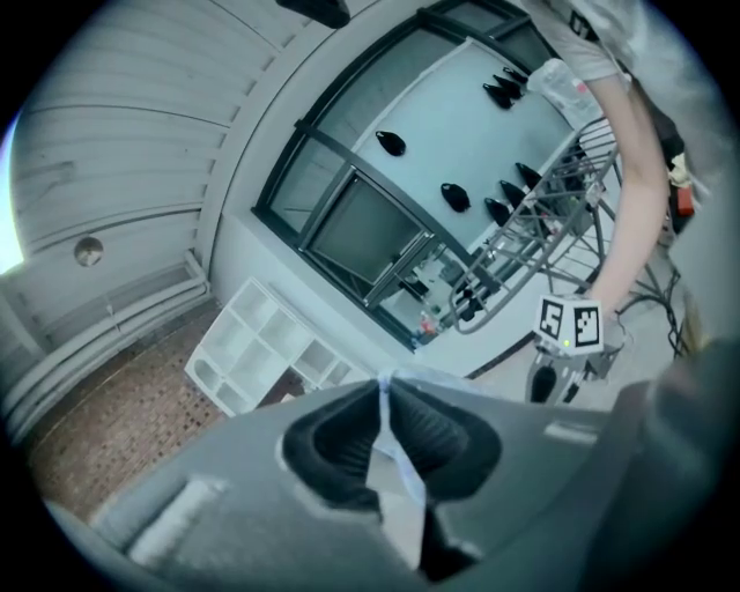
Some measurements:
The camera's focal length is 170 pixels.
The camera is separated from point (x=322, y=251) by 1.60m.
For point (x=257, y=318) versus point (x=306, y=266), the deeper object is point (x=306, y=266).
The range from the camera to point (x=476, y=257) is 1.27m.
In camera coordinates, point (x=413, y=148) has a depth of 1.09m.
The estimated depth of point (x=220, y=347) from the camera is 1.10m.
